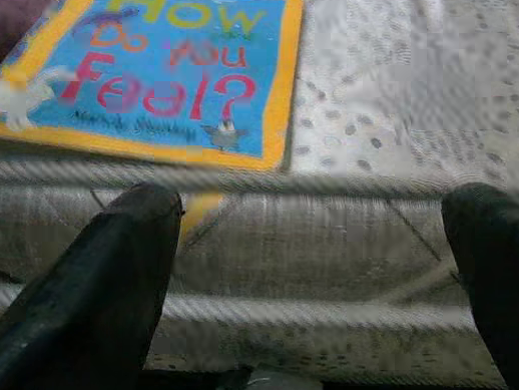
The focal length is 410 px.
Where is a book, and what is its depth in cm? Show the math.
Pixel: (151, 67)
Edges: (19, 43), (292, 84)
Apparent size = sqrt((292 - 19)^2 + (84 - 43)^2) = 276 px
True size ≈ 17.0 cm
Depth = focal length * true size / apparent size = 410 * 17.0 / 276 = 25.3 cm
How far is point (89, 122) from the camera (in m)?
0.219
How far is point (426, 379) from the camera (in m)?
0.305
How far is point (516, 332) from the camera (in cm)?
7.2
